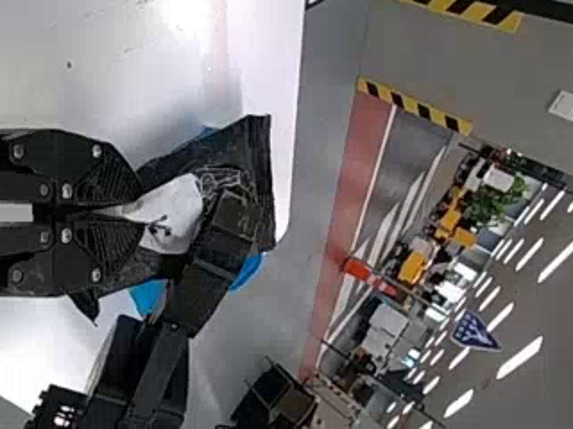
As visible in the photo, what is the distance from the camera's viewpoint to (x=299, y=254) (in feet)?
11.884

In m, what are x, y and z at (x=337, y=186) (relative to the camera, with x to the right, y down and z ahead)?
(0.449, -0.248, 3.491)

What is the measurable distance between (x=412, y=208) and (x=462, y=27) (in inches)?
209.85

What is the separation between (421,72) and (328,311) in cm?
427.0

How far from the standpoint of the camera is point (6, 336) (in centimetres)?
41.5

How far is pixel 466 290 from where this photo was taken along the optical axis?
8.746 metres

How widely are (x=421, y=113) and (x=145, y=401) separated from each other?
2.609m

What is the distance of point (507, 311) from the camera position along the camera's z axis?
668.4cm

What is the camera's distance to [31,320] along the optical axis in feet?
1.423

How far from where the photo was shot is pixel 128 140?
42.4 centimetres

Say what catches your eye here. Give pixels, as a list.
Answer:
- packet [178,215]

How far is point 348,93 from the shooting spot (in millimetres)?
2681

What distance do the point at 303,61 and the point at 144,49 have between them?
70.35 inches

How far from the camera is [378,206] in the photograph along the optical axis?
197.24 inches

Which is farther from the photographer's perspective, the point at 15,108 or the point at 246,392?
the point at 246,392

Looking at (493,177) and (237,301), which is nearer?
(237,301)

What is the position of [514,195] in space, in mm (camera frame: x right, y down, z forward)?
(5477, -454, 9574)
